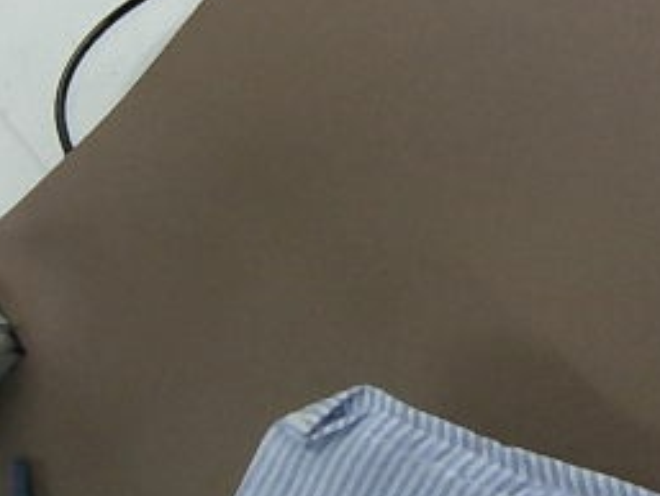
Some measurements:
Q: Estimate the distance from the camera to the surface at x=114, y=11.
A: Looks like 44.2cm.
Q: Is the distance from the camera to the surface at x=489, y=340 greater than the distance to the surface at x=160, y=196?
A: No
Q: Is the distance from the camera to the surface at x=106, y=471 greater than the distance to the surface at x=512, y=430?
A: Yes
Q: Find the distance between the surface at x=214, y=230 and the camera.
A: 29.1cm, roughly.
